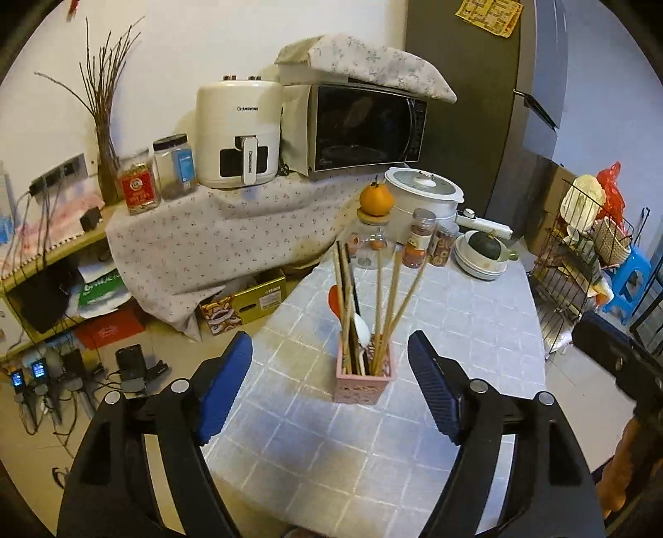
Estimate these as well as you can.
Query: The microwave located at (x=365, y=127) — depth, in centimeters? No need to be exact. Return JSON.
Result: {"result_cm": 65}
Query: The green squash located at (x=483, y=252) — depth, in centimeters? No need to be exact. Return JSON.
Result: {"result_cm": 59}
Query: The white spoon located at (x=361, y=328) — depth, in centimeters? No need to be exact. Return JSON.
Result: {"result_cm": 32}
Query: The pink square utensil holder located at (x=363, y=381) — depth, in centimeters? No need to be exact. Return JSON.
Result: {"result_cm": 31}
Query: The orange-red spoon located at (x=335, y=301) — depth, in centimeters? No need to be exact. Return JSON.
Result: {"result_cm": 35}
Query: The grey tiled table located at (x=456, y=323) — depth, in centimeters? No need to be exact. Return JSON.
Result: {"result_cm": 51}
